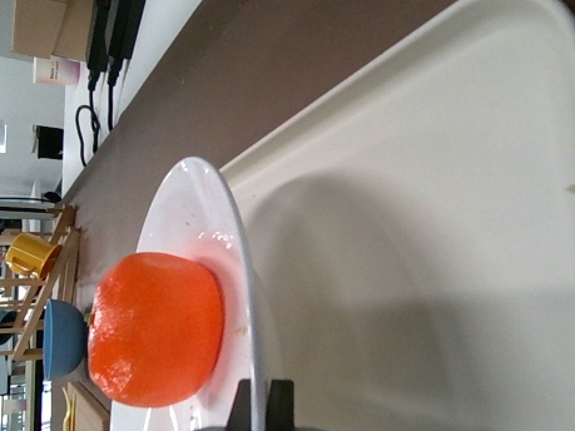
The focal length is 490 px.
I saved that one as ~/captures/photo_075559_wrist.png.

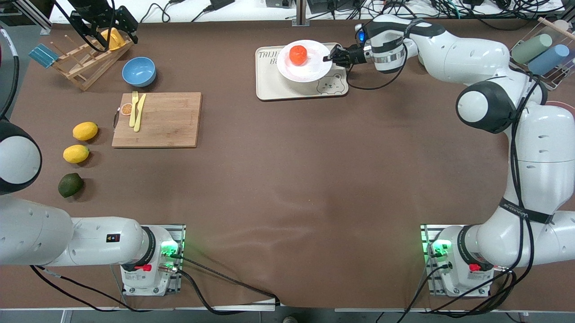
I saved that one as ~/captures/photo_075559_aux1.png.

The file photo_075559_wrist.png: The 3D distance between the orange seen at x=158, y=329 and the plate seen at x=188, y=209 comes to 5.8 centimetres.
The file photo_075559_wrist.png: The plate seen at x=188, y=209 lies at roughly 22.8 centimetres from the camera.
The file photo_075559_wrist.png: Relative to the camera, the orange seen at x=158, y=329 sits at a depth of 19.9 centimetres.
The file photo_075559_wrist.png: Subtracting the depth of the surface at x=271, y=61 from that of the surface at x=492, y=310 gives -14.0 centimetres.
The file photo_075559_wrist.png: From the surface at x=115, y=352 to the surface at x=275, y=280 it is 9.4 centimetres.
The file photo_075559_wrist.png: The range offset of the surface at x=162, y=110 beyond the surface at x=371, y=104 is 27.4 centimetres.
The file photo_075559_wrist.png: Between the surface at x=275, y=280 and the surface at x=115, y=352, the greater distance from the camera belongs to the surface at x=275, y=280.
